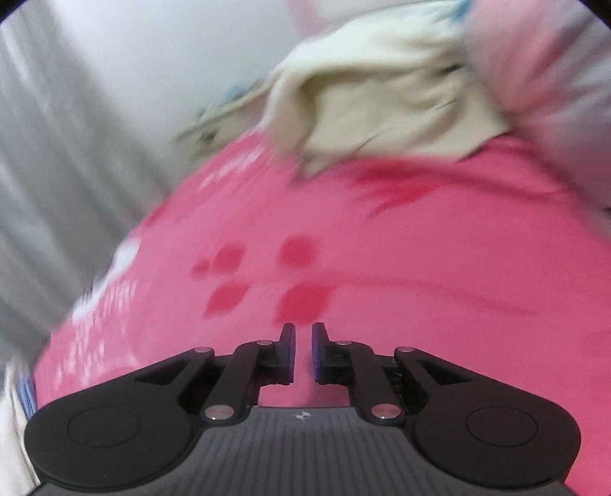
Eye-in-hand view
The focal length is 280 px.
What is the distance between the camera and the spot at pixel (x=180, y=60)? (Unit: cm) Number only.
107.4

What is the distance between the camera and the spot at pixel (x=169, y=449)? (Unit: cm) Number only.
3.9

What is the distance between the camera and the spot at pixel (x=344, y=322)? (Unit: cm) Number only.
19.4

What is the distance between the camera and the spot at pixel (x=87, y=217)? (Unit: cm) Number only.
104.8

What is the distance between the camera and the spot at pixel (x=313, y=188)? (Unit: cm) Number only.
34.8

